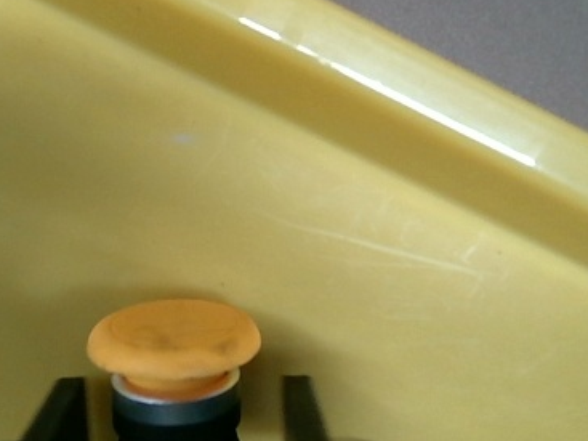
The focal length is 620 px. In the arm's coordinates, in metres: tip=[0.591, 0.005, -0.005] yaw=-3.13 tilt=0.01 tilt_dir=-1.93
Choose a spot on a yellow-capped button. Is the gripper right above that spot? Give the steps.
Yellow-capped button: at (175, 361)
Spot straight below the gripper: (183, 412)
Offset right in the picture ≈ 0.000 m
Offset up in the picture ≈ 0.027 m
Picture right, in the arm's axes = (cos(yaw), sin(yaw)) = (cos(-3.13), sin(-3.13)) = (-1.000, -0.012)
Picture up, in the arm's axes = (-sin(yaw), cos(yaw)) = (0.012, -1.000)
Move = offset right × picture right + offset up × picture up = 0.000 × (-1.000, -0.012) + 0.027 × (0.012, -1.000) = (0.000, -0.027) m
Goal = tip + move = (0.591, 0.005) + (0.000, -0.027) = (0.591, -0.022) m
Distance to move = √(0.000² + (-0.027)²) = 0.027 m
Lined up (within 0.02 m)? 0.027 ≥ 0.02, so no
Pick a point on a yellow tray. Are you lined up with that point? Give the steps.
Yellow tray: at (237, 169)
Spot straight below the gripper: (183, 412)
Offset right in the picture ≈ 0.015 m
Offset up in the picture ≈ 0.065 m
Picture right, in the arm's axes = (cos(yaw), sin(yaw)) = (cos(-3.13), sin(-3.13)) = (-1.000, -0.012)
Picture up, in the arm's axes = (-sin(yaw), cos(yaw)) = (0.012, -1.000)
Move = offset right × picture right + offset up × picture up = 0.015 × (-1.000, -0.012) + 0.065 × (0.012, -1.000) = (-0.014, -0.065) m
Goal = tip + move = (0.591, 0.005) + (-0.014, -0.065) = (0.577, -0.060) m
Distance to move = √((-0.014)² + (-0.065)²) = 0.066 m
Lined up (within 0.02 m)? 0.066 ≥ 0.02, so no
